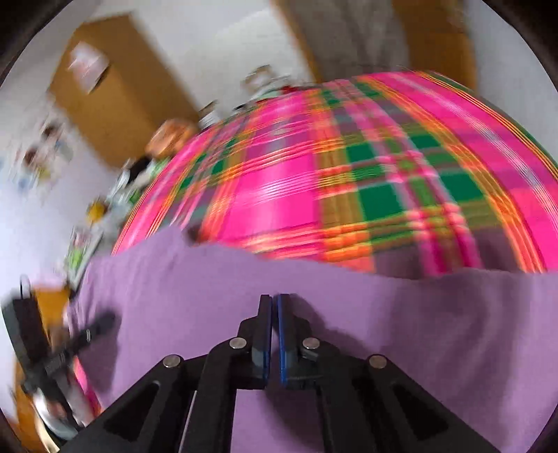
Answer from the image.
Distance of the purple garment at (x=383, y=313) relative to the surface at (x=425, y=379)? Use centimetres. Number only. 4.6
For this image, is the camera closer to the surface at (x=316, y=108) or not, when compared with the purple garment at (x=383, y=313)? No.
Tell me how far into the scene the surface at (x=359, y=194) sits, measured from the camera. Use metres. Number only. 0.167
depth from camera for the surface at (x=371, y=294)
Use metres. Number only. 0.110
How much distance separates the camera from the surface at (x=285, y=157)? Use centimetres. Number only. 25.1
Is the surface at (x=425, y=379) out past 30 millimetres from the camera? Yes.
